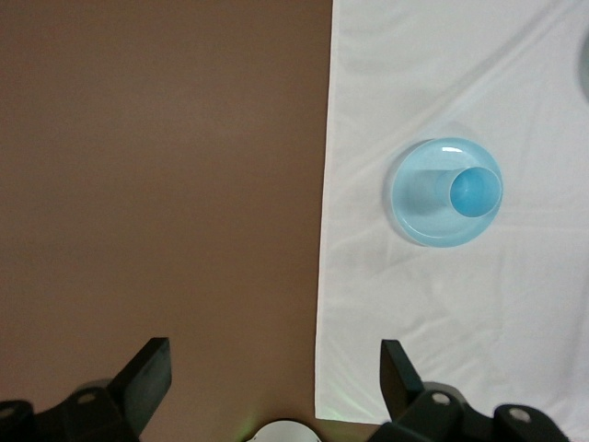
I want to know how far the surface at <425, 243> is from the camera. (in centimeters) 61.9 cm
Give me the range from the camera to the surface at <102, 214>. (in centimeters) 62.9 cm
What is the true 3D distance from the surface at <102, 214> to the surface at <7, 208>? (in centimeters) 17.1 cm
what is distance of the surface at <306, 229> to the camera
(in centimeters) 62.5 cm
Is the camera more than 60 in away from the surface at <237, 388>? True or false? False
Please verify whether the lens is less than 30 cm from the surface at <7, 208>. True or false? False
